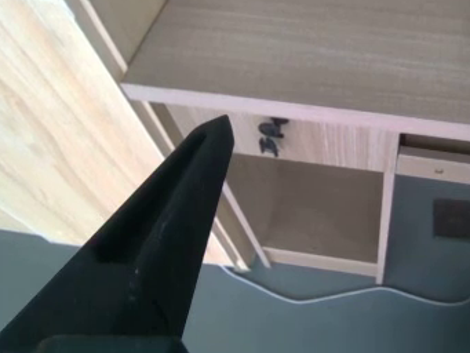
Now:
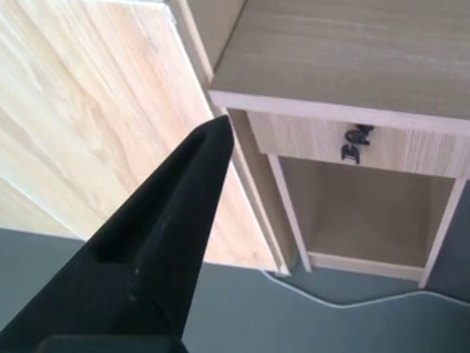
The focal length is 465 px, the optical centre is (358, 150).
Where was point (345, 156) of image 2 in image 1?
[264, 149]
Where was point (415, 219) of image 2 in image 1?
[372, 216]
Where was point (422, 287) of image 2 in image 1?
[380, 283]
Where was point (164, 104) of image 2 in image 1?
[84, 97]
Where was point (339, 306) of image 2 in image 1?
[298, 302]
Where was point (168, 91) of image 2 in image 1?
[84, 85]
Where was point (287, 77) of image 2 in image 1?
[199, 71]
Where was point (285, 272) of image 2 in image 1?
[244, 267]
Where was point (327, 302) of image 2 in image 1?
[285, 298]
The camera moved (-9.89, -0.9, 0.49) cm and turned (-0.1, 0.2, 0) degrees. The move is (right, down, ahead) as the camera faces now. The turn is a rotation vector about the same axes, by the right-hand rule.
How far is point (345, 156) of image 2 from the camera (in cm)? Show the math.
Match in image 1: (264, 149)
Lens distortion: small
With the camera's turn undone = (264, 149) rotated by (0.1, -0.2, 0) degrees = (262, 148)
Disparity in x = 262 − 345 = -83 px
Pixels from centre = 262 − 358 = -96 px
Depth = (focal length × move right − pixels from centre × move ahead) ÷ disparity = (465 × (-9.89) − (-96) × 0.49) ÷ (-83) = (-4598.85 − (-47.04)) ÷ (-83) = -4551.81 ÷ (-83) = 54.8 cm
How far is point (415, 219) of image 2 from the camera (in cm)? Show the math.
Match in image 1: (372, 216)
Lens distortion: small
With the camera's turn undone = (372, 216) rotated by (0.1, -0.2, 0) degrees = (370, 215)
Disparity in x = 370 − 415 = -45 px
Pixels from centre = 370 − 358 = 12 px
Depth = (focal length × move right − pixels from centre × move ahead) ÷ disparity = (465 × (-9.89) − 12 × 0.49) ÷ (-45) = (-4598.85 − 5.88) ÷ (-45) = -4604.73 ÷ (-45) = 102.3 cm
